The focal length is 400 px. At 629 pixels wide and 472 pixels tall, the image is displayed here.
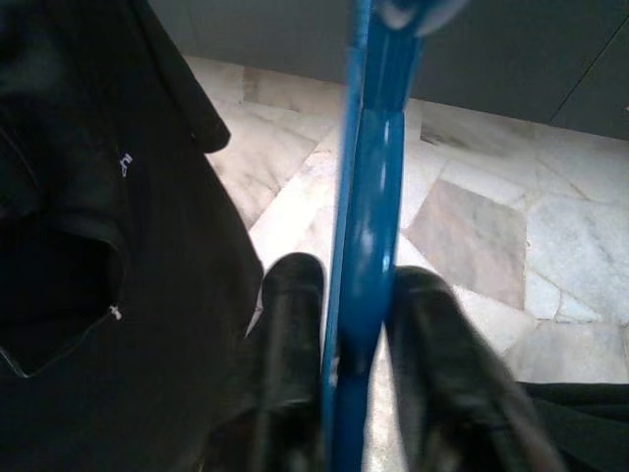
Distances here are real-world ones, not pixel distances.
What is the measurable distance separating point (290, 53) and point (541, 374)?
2.751 feet

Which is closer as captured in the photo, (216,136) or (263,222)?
(216,136)

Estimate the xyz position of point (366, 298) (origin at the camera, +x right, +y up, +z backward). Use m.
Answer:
(0.010, -0.013, -0.081)

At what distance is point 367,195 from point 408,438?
0.046 metres

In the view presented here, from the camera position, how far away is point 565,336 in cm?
84.1

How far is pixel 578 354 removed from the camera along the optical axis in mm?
826

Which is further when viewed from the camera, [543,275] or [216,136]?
[543,275]

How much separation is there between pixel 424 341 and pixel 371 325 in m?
0.015

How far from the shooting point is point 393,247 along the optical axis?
8.4 cm

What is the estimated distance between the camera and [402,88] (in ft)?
0.266

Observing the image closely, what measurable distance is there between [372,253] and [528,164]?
1134mm

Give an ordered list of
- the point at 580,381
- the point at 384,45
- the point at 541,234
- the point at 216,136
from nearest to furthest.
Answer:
the point at 384,45, the point at 216,136, the point at 580,381, the point at 541,234

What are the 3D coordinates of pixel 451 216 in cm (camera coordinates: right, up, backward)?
(32.4, 4.6, -97.7)

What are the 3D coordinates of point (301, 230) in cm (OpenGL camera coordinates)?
(-4.1, 1.2, -94.7)

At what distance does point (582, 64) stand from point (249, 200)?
0.733 meters

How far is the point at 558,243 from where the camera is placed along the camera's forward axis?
946 millimetres

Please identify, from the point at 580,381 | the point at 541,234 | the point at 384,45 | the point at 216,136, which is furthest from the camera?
the point at 541,234

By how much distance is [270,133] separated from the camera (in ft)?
3.584

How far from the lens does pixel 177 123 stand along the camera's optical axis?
1.134 feet

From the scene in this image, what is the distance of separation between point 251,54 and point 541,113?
2.046ft

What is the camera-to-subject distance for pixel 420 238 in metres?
0.947

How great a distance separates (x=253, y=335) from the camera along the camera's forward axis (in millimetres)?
73

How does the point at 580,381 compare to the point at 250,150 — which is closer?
the point at 580,381
